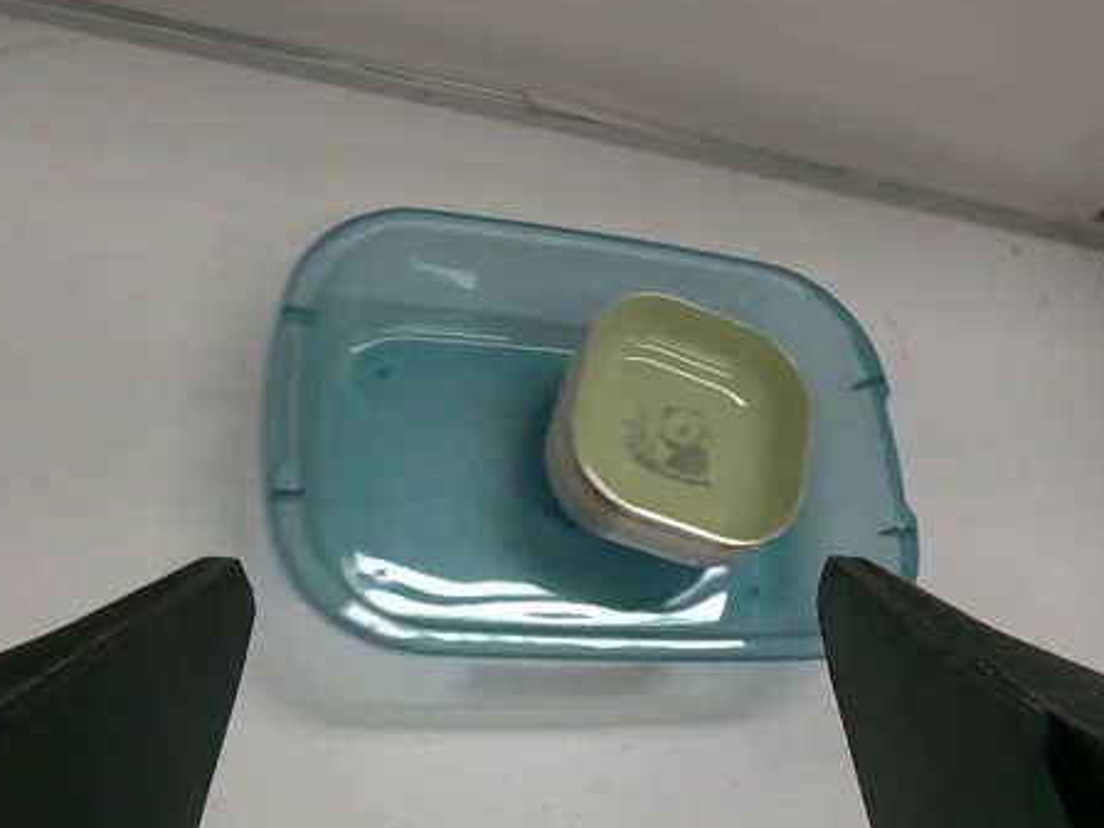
<question>How wide should I open the fingers to get around the teal plastic bin? (in inches) Leave out the unit.</question>
<answer>9.7</answer>
<question>Let me know the depth of the plates. (in inches) Leave out the unit.</question>
<answer>22.9</answer>
<question>Let me know the depth of the teal plastic bin. (in inches) Leave out the unit.</question>
<answer>22.4</answer>
